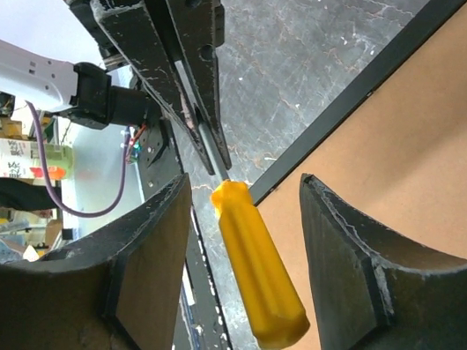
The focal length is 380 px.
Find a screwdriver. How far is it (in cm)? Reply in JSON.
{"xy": [275, 310], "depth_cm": 11.3}
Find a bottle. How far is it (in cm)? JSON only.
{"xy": [8, 158], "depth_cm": 90.2}
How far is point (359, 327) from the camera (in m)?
0.072
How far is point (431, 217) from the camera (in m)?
0.238
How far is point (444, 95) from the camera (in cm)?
24.0
